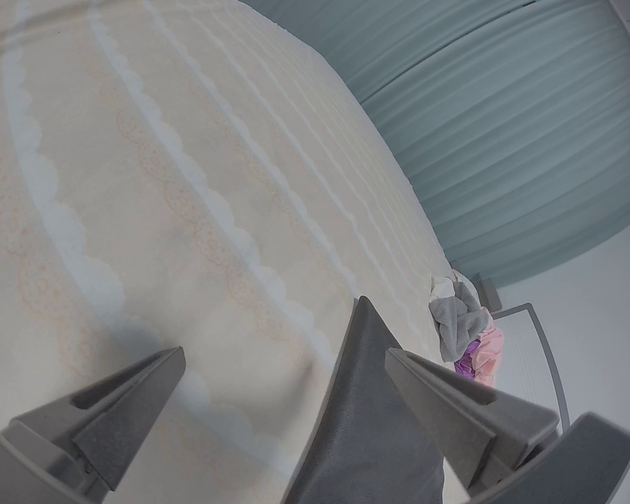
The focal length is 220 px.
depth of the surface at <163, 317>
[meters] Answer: Estimated at 0.078 m.
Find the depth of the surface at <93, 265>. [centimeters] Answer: Close to 6.1 cm.
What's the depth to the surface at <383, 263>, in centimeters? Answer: The camera is 30.0 cm from the surface at <383, 263>.
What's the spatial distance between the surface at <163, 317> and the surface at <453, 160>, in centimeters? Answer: 163.0 cm or so.
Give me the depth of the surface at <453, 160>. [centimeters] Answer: Depth: 124.2 cm.
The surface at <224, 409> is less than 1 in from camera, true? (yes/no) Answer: No
